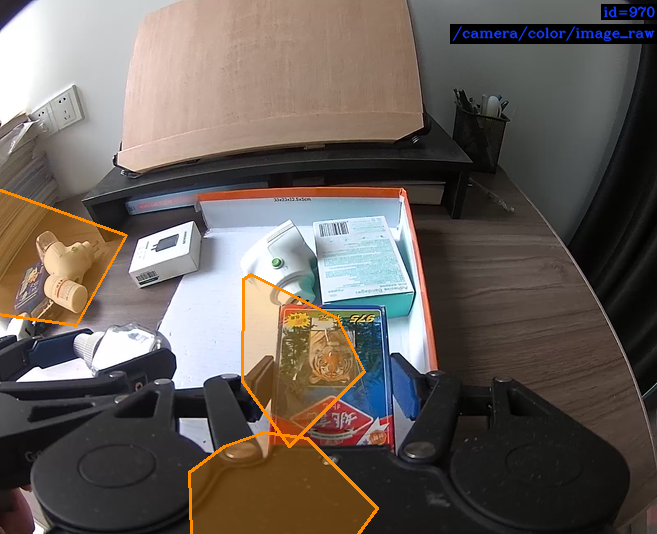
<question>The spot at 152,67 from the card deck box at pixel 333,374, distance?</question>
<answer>44.3 cm</answer>
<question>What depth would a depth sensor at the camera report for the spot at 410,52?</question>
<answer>27.8 cm</answer>
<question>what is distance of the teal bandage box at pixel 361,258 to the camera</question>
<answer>25.0 cm</answer>
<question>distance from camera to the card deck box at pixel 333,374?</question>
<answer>13.2 cm</answer>
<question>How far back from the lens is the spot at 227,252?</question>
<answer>31.4 cm</answer>
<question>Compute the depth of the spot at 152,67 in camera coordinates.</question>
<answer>28.3 cm</answer>
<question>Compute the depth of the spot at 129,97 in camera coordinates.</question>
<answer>29.4 cm</answer>
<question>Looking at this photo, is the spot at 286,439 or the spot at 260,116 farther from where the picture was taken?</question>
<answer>the spot at 260,116</answer>
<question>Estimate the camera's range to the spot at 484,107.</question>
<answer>34.8 cm</answer>
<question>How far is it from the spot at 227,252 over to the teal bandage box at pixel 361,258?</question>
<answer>14.9 cm</answer>
